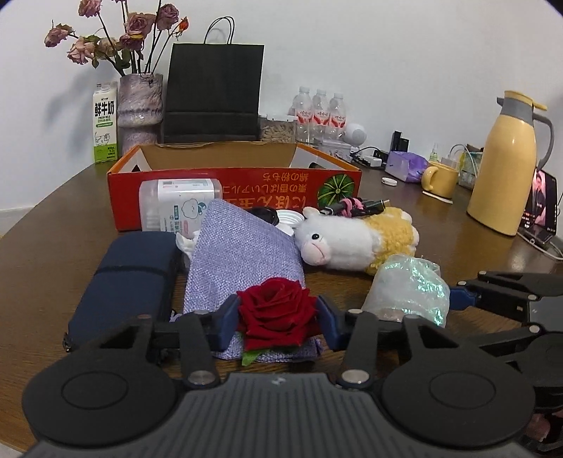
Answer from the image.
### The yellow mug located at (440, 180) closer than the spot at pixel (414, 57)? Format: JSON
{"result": true}

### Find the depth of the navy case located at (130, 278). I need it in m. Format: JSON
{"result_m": 0.167}

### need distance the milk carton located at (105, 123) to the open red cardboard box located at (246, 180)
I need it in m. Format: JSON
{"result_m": 0.579}

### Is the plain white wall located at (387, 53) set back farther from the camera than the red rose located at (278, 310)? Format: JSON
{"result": true}

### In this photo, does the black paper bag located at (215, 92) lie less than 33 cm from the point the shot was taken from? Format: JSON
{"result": false}

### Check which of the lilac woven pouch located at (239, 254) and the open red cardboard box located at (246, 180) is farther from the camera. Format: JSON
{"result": "open red cardboard box"}

